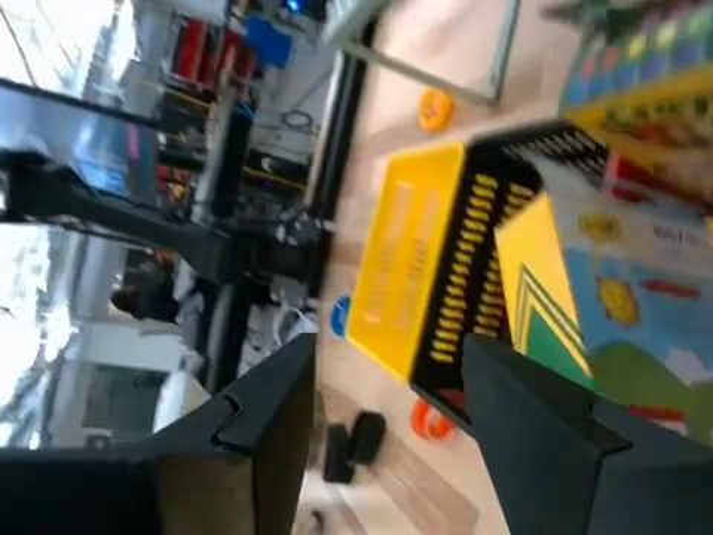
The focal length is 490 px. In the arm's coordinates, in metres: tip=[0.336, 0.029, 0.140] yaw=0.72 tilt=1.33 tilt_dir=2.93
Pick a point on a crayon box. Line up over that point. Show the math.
Crayon box: pixel (620, 349)
Going straight down, the gripper lands at: (655, 394)
Gap right in the picture ≈ -0.001 m
Gap up in the picture ≈ 0.013 m
Picture right, in the arm's axes = (cos(yaw), sin(yaw)) = (cos(0.72), sin(0.72)) = (0.752, 0.659)
Picture up, in the arm's axes = (-sin(yaw), cos(yaw)) = (-0.659, 0.752)
Move = gap right · picture right + gap up · picture up = -0.001 · (0.752, 0.659) + 0.013 · (-0.659, 0.752) = (-0.009, 0.009) m
New position = tip + move = (0.336, 0.029) + (-0.009, 0.009) = (0.327, 0.038) m
Distance to move = √((-0.009)² + 0.009²) = 0.013 m
Lined up already (within 0.02 m)? 0.013 < 0.02, so yes
